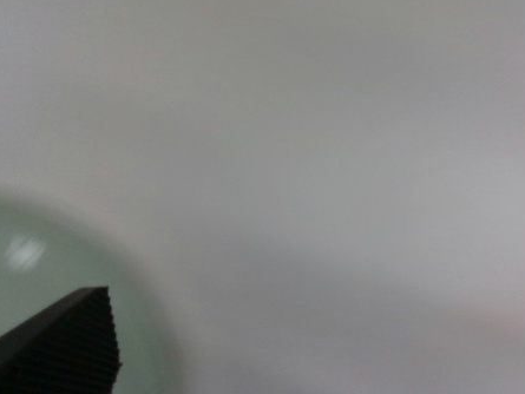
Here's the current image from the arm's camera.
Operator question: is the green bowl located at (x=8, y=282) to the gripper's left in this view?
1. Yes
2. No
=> 1
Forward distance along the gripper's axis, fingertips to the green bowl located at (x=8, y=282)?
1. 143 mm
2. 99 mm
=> 2
